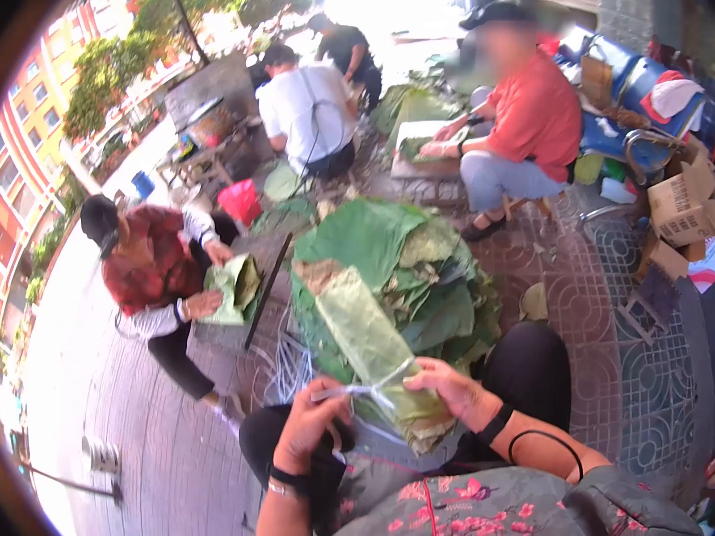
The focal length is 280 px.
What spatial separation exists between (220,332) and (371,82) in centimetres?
206.0

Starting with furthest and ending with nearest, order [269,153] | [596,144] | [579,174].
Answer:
[269,153]
[579,174]
[596,144]

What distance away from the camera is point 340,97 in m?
1.053

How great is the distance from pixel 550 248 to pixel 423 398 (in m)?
1.034

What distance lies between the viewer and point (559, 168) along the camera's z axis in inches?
31.07

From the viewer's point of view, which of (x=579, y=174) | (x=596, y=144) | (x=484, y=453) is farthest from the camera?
(x=579, y=174)

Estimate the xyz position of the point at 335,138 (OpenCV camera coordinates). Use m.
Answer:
(-0.113, -0.592, 1.163)

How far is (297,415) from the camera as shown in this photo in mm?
346

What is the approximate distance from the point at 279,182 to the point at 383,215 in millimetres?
1268

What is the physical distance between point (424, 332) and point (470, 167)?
1.760ft

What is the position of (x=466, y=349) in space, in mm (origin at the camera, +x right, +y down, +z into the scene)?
(346, 265, 805)

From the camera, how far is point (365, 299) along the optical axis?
43.3cm

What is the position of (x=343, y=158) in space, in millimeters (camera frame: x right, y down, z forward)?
(-82, -559, 1325)

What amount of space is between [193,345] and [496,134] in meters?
1.659

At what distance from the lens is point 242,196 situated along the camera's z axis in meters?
1.530

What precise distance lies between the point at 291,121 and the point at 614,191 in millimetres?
1680

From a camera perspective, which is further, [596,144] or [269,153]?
[269,153]

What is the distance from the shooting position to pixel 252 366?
42.73 inches

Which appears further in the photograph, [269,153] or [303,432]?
[269,153]

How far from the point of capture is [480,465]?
308mm

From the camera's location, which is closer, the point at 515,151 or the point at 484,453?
the point at 484,453

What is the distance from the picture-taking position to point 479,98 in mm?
1019

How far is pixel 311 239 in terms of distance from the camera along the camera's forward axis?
727 mm
